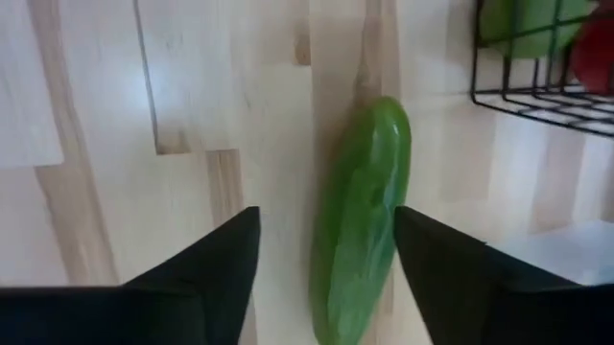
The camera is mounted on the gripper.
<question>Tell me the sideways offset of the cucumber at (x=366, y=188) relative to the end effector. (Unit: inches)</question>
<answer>Right: 0.8 inches</answer>
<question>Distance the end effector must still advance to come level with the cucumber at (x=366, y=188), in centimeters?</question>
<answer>~5.5 centimeters</answer>
